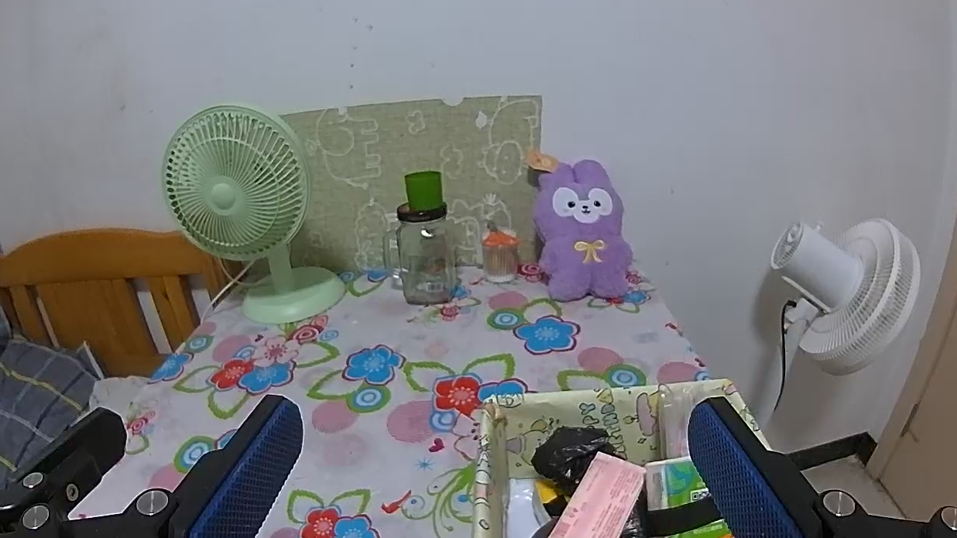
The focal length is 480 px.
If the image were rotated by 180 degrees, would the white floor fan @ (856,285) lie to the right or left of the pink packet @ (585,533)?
Left.
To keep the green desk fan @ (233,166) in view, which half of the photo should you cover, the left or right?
Right.
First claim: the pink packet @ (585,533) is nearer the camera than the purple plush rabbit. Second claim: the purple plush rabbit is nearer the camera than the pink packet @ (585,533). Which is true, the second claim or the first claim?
The first claim.
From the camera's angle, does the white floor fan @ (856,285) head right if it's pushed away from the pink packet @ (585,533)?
Yes.
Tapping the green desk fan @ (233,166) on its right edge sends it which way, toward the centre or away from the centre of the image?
Away from the centre.
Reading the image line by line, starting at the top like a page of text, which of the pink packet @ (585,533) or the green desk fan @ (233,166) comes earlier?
The green desk fan.
